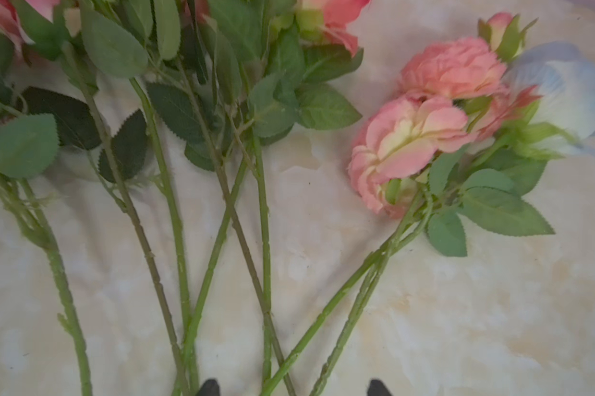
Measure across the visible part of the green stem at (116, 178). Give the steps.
Actual size ~ 21.4 cm
Edge pixels: (70, 44), (185, 374)
Size in the image = sqrt((185 - 70)**2 + (374 - 44)**2) = 349 px
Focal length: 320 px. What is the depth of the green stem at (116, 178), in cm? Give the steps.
Distance from the camera = focal length * actual size / size in the image = 320 * 21.4 / 349 = 19.6 cm
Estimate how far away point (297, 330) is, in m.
0.210
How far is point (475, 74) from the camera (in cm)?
20.1
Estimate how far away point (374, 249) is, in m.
0.227
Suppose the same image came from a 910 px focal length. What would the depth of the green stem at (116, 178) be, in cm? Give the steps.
Distance from the camera = focal length * actual size / size in the image = 910 * 21.4 / 349 = 55.8 cm
